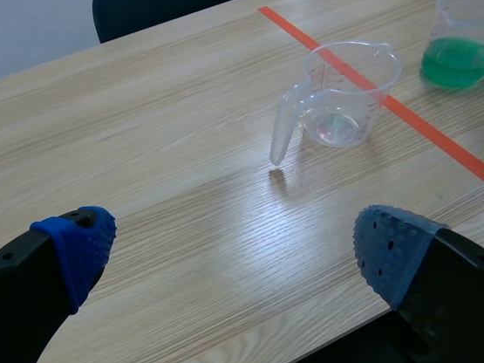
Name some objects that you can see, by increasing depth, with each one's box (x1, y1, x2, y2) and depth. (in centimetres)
- red tape strip: [259, 6, 484, 180], 36.4 cm
- clear plastic measuring cup: [270, 42, 401, 165], 40.3 cm

